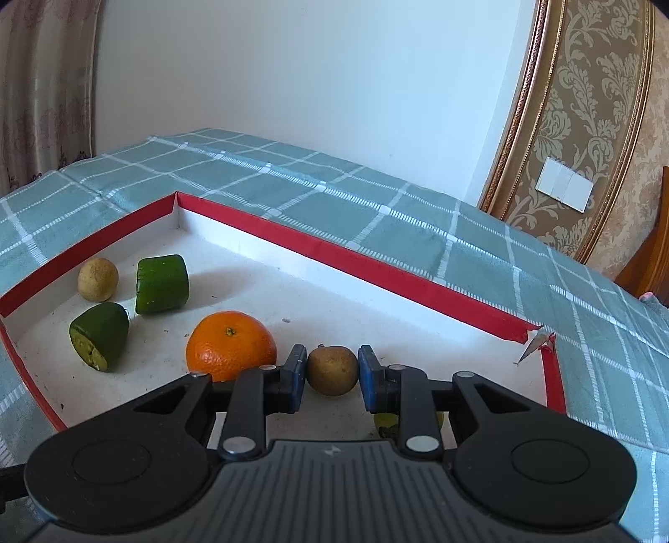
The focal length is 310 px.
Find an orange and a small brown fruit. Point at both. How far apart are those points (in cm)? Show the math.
Orange: at (228, 342), depth ≈ 12.9 cm
Small brown fruit: at (330, 366), depth ≈ 12.0 cm
Gap in the image plane ≈ 4.5 cm
Depth gap = 12.9 − 12.0 = 0.9 cm
Distance = √(gap in the image plane² + depth gap²) = √(4.5² + 0.9²) = 4.6 cm
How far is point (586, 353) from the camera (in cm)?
22.7
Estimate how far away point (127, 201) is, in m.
0.278
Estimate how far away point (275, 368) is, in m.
0.099
